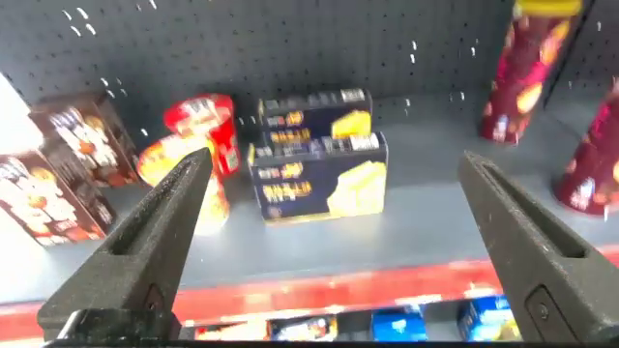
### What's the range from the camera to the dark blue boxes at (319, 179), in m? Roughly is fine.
Relative to the camera, the dark blue boxes at (319, 179) sits at a depth of 0.37 metres.

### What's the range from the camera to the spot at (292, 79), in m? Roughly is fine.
Relative to the camera, the spot at (292, 79) sits at a depth of 0.50 metres.

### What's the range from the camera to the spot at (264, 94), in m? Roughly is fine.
Relative to the camera, the spot at (264, 94) sits at a depth of 0.51 metres.

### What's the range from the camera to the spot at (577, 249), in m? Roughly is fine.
Relative to the camera, the spot at (577, 249) sits at a depth of 0.08 metres.

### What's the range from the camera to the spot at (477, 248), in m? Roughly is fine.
Relative to the camera, the spot at (477, 248) sits at a depth of 0.36 metres.

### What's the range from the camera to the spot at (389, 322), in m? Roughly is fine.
Relative to the camera, the spot at (389, 322) sits at a depth of 0.58 metres.

